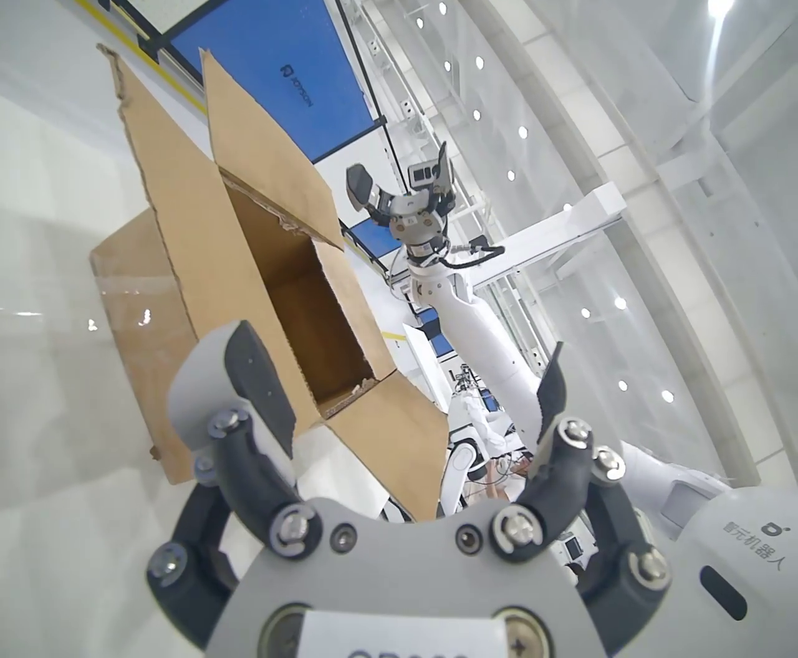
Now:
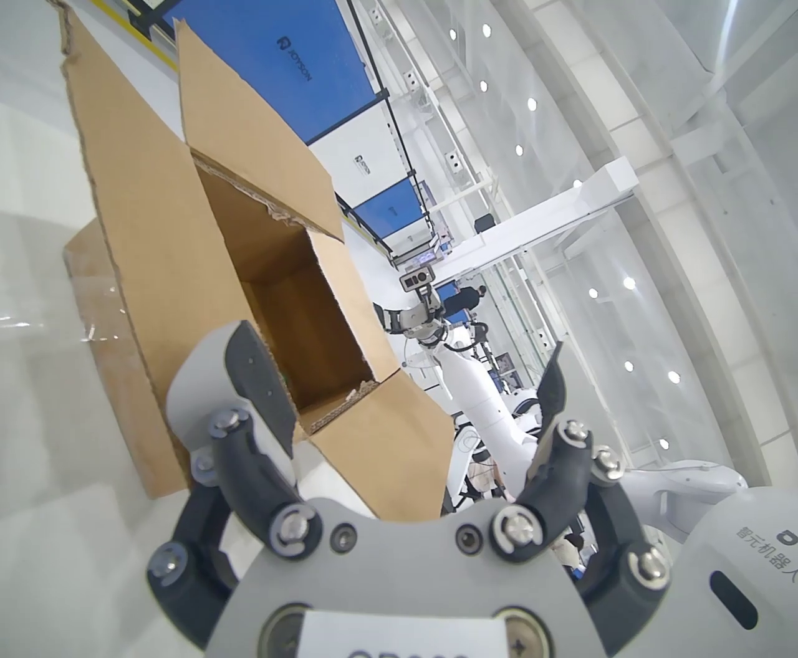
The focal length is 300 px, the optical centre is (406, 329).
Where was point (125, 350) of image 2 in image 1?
[154, 345]
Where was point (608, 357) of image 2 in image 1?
[602, 376]
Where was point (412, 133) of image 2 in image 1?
[408, 157]
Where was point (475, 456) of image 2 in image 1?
[470, 474]
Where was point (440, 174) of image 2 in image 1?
hidden
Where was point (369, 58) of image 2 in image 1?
[368, 87]
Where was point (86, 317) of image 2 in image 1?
[111, 314]
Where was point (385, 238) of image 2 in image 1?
[381, 257]
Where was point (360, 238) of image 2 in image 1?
[356, 257]
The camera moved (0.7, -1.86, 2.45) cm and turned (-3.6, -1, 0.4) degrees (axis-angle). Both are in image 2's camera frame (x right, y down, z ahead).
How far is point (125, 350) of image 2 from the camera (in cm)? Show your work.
In image 1: (154, 345)
Lens distortion: too large to triangulate
Estimated depth ≈ 23.1 cm
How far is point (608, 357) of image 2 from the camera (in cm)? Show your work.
In image 1: (602, 376)
Lens distortion: small
With the camera's turn undone = (602, 376) rotated by (3.6, 1, -0.4) degrees = (608, 356)
Disparity in y = 356 - 357 = -1 px, too small to triangulate
Estimated depth ≈ 615.4 cm
